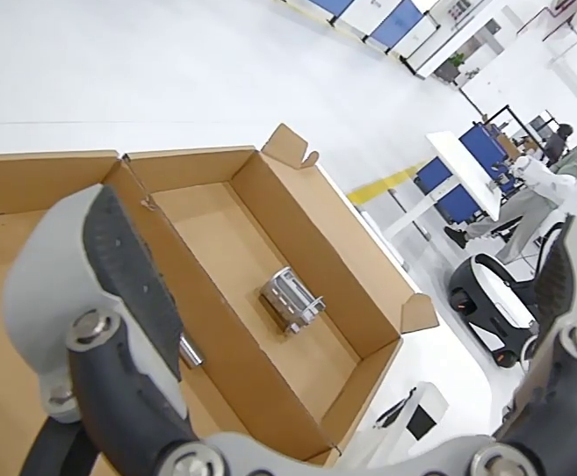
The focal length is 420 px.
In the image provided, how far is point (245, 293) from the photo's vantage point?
19.23 inches

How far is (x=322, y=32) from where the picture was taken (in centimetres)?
463.2

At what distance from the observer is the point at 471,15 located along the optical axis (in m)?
5.067

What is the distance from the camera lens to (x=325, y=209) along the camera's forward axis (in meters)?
0.726

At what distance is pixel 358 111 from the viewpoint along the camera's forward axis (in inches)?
146.73

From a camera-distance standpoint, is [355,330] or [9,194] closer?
[9,194]

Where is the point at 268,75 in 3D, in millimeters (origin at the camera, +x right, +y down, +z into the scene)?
(-141, -1096, 2794)

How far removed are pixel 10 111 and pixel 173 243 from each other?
1.210 meters

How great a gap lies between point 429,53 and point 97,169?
635.5 cm

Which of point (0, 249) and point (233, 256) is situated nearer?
point (0, 249)

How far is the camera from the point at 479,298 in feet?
7.950

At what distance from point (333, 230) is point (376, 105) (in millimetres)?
3908

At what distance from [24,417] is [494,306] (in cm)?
248.1

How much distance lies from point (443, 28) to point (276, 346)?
640.3 centimetres

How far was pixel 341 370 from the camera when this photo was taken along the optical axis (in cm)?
51.7

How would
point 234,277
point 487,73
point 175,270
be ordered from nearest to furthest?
point 175,270 → point 234,277 → point 487,73

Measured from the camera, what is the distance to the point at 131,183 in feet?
1.277

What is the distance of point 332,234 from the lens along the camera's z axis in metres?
0.685

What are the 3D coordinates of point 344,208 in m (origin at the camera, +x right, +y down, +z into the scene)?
(0.105, -0.055, 0.785)

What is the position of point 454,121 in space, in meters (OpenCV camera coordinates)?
(2.307, -1.617, 5.530)

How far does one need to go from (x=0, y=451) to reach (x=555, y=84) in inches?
280.21

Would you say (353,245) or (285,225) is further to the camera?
(353,245)

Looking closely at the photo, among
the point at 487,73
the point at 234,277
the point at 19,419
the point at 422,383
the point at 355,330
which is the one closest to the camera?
the point at 19,419
